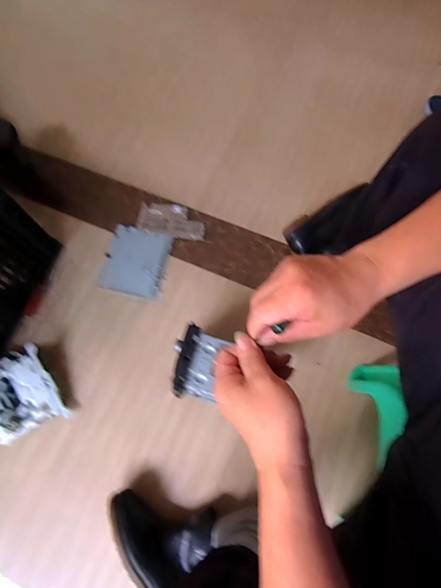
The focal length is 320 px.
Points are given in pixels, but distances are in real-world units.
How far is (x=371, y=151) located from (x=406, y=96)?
399mm

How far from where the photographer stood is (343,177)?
1.987 meters

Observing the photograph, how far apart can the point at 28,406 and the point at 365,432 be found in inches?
29.20

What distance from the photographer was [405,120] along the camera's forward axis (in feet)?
5.386

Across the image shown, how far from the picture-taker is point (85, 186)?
945 millimetres

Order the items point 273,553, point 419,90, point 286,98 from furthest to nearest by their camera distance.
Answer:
1. point 286,98
2. point 419,90
3. point 273,553

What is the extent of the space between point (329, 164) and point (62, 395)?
6.006ft

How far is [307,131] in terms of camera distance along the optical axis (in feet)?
5.600

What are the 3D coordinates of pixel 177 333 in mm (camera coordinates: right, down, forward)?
(-107, 98, 803)

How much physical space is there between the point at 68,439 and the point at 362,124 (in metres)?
1.878

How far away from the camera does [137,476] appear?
2.203 ft

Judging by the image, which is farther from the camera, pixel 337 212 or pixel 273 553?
pixel 337 212

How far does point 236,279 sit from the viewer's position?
824 mm

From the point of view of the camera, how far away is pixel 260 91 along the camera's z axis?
1722mm

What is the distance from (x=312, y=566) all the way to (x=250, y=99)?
83.01 inches

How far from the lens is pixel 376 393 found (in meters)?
0.618

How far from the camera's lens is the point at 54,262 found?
834 mm

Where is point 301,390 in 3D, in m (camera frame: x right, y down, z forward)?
(0.191, 0.228, 0.765)

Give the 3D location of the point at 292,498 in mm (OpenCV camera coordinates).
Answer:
(54, 153, 242)

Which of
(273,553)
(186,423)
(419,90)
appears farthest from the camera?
(419,90)

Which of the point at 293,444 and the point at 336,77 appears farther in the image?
the point at 336,77

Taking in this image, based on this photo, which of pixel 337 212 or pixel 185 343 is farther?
pixel 337 212

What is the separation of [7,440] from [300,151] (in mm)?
1831
